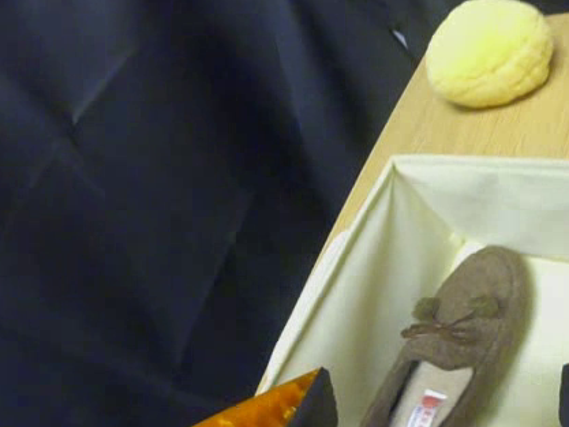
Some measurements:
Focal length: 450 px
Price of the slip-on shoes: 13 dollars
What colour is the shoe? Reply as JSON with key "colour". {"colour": "brown"}
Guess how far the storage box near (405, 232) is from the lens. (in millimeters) 325
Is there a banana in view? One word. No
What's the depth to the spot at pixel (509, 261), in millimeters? 311
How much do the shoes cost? 13 dollars
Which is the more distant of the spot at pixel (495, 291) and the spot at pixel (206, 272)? spot at pixel (206, 272)
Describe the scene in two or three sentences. A cream fabric-lined bin sits on a light wooden surface and holds a brown slip-on shoe with a bow. A rounded, pale yellow object rests on the wood behind the bin. Dark, creased fabric fills the left side, and part of an orange gripper finger shows at the bottom edge.
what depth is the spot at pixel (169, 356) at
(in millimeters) 766
